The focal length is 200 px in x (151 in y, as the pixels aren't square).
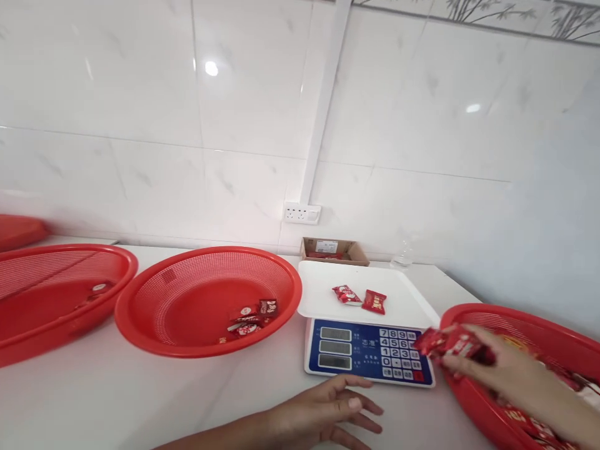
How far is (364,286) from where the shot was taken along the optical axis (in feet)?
1.599

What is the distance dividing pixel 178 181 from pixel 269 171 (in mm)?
286

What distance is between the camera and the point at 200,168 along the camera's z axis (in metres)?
0.591

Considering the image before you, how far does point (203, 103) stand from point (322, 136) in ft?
1.064

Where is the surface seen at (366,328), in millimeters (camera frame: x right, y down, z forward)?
(132, 274, 392)

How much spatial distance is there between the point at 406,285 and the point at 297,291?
285 millimetres

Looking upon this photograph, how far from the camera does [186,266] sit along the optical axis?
18.95 inches

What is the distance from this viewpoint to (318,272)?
1.698 ft

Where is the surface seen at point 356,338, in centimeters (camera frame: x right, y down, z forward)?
(10.9, 29.2, 38.1)

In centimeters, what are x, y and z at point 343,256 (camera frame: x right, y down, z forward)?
(16.6, 16.1, 75.6)

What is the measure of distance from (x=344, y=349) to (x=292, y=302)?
0.478 ft

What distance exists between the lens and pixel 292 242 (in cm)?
72.9

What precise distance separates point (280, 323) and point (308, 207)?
42.9cm

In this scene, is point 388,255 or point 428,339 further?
point 388,255

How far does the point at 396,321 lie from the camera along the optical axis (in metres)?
0.404

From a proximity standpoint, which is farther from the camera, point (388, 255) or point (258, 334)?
point (388, 255)

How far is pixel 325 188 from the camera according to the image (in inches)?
24.36

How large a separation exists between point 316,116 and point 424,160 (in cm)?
35.2

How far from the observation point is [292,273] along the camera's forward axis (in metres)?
0.478

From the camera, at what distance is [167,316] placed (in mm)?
430
